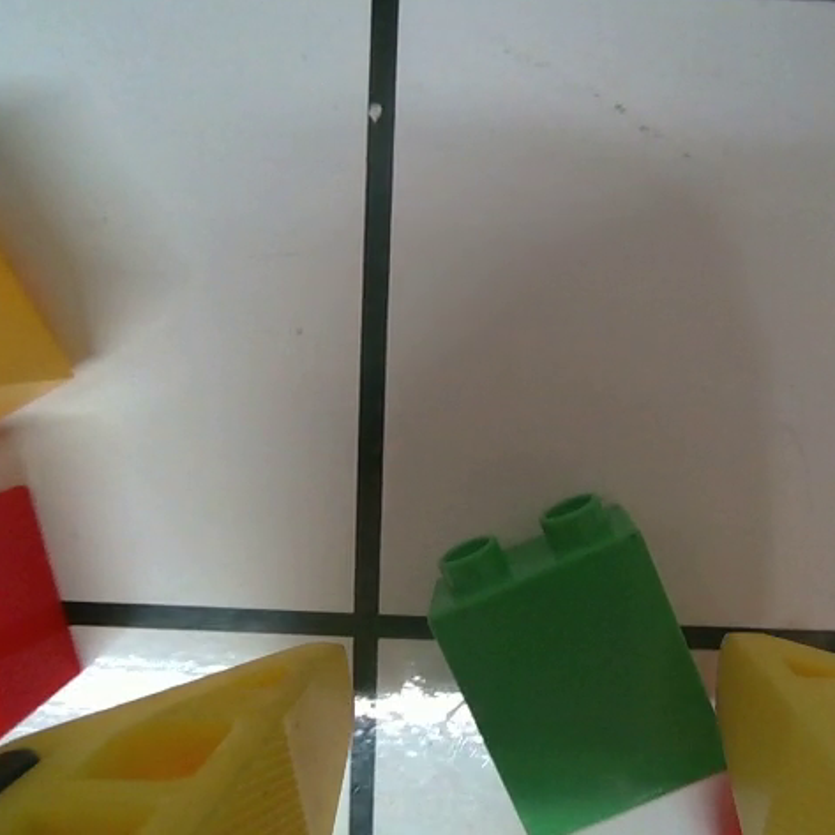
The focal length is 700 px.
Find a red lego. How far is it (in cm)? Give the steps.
Position in the image: (13, 648)
Edge pixels: (15, 488), (15, 724)
Size in pixels = 724 - 488 = 236 px
Real size ≈ 3.3 cm
Depth = focal length * real size / size in pixels = 700 * 3.3 / 236 = 9.8 cm
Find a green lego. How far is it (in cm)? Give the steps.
Position in the image: (555, 627)
Edge pixels: (470, 707), (677, 621)
Size in pixels = sqrt((677 - 470)^2 + (707 - 621)^2) = 224 px
Real size ≈ 3.1 cm
Depth = focal length * real size / size in pixels = 700 * 3.1 / 224 = 9.7 cm
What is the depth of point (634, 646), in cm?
9.5
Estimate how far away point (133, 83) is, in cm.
9.9
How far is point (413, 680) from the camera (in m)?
0.111
